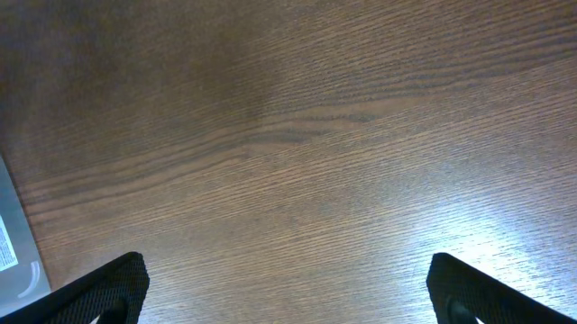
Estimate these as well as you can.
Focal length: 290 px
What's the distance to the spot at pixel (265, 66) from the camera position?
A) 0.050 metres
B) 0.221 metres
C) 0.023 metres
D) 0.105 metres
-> B)
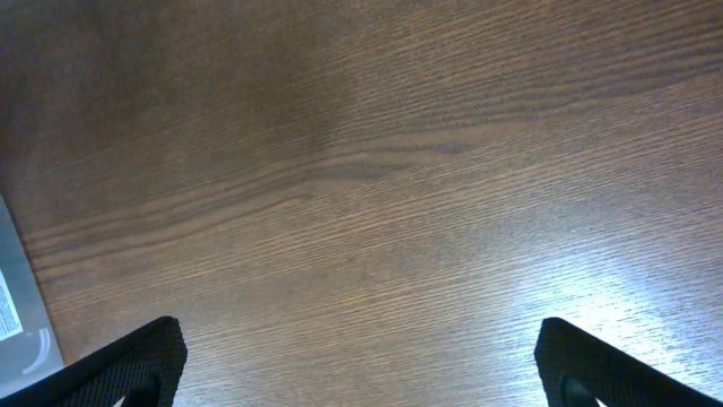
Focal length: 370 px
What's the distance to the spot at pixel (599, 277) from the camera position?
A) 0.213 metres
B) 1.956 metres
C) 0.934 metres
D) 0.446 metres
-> A)
